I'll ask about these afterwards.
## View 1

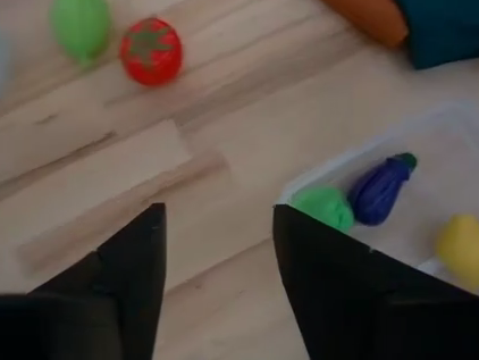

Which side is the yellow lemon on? Right.
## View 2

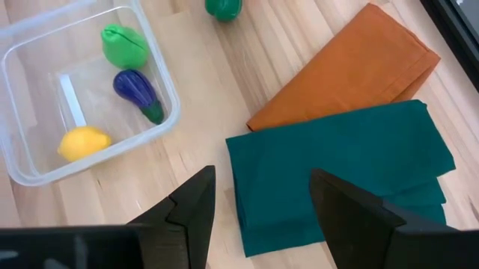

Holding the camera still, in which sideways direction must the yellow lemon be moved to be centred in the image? Right.
